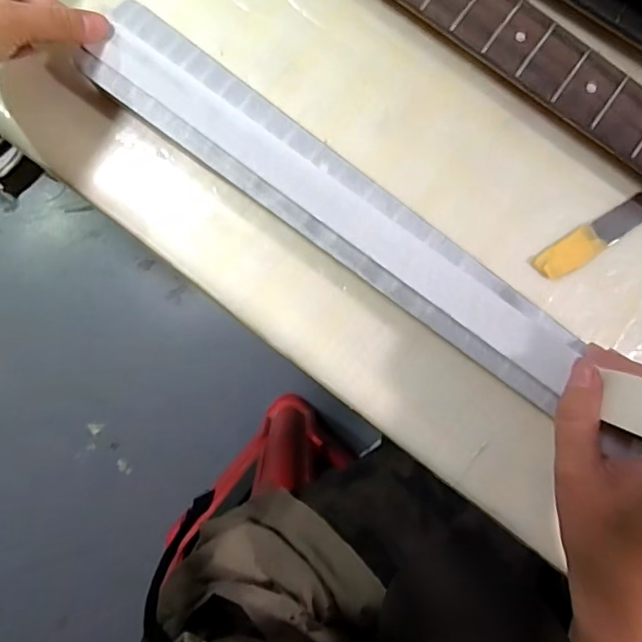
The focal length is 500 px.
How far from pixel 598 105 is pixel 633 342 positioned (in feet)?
0.496

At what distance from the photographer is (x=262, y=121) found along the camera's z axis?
278 millimetres

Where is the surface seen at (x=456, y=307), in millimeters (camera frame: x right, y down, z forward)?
(73, -10, 264)

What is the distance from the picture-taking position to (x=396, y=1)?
288 millimetres

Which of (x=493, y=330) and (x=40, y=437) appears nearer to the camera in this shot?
(x=493, y=330)

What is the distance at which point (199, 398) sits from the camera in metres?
1.181

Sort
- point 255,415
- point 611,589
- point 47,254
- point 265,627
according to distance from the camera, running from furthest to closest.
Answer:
point 255,415 → point 47,254 → point 265,627 → point 611,589

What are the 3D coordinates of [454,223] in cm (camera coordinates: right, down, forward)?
(8.7, -6.5, 30.9)

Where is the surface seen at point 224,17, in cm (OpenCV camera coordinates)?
(-6.3, -20.3, 30.7)

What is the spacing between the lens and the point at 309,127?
1.008ft

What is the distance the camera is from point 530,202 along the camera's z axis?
0.996ft

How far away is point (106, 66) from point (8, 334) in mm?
966

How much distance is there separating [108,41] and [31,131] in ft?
0.257

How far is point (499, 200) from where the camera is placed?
0.306 meters

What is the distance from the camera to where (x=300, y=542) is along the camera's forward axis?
442 millimetres

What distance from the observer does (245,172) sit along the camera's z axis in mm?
281

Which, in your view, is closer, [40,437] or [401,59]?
[401,59]

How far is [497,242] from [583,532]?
16.3 cm

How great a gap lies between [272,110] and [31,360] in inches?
39.93

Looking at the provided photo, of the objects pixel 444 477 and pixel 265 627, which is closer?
pixel 444 477

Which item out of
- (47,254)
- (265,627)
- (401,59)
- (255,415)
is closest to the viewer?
(401,59)

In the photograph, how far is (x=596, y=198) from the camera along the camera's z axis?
0.307 metres

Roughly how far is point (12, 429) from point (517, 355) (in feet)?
3.695
